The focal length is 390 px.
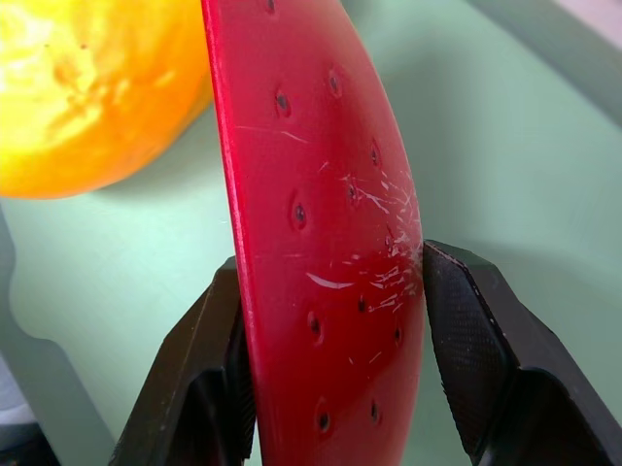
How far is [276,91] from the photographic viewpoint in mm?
65

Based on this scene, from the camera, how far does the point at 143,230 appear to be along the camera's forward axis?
136mm

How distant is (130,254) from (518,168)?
0.429 ft

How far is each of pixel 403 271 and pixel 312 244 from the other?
0.029 m

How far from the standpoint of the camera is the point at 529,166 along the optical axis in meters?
0.113

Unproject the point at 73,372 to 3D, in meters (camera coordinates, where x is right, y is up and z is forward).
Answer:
(-0.084, -0.051, 0.137)

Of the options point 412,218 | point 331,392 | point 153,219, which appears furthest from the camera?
point 153,219

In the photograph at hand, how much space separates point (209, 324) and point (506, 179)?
0.314 ft

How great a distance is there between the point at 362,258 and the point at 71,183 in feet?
0.268

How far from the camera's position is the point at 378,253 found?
78mm

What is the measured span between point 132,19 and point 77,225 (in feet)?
0.286

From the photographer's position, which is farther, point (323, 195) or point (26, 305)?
point (26, 305)

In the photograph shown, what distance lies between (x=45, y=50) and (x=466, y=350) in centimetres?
10.7

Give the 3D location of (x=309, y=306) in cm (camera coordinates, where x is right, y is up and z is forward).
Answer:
(0.1, -1.2, 6.3)

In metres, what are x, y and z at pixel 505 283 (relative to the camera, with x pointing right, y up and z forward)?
(0.038, -0.010, 0.072)

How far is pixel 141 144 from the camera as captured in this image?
10.4 centimetres

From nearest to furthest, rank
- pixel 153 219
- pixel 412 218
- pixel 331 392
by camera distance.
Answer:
pixel 331 392
pixel 412 218
pixel 153 219

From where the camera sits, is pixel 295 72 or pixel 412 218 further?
pixel 412 218

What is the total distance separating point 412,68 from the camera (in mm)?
123

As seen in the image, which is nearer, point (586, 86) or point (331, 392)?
point (331, 392)

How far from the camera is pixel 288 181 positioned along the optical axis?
2.50 inches

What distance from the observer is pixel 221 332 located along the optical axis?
6.4 centimetres

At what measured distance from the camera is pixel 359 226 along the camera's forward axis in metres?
0.075
